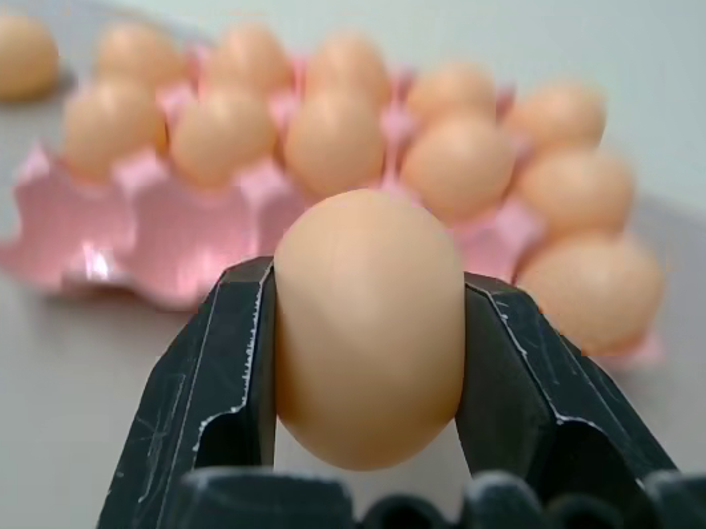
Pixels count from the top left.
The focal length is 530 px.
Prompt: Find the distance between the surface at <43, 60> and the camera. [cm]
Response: About 26.4 cm.

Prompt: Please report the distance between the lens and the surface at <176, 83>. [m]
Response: About 0.240 m.

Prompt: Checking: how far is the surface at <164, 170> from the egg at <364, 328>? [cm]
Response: About 14.6 cm.

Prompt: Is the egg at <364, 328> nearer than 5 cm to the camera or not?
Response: No.

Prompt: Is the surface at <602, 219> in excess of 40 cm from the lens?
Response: No.

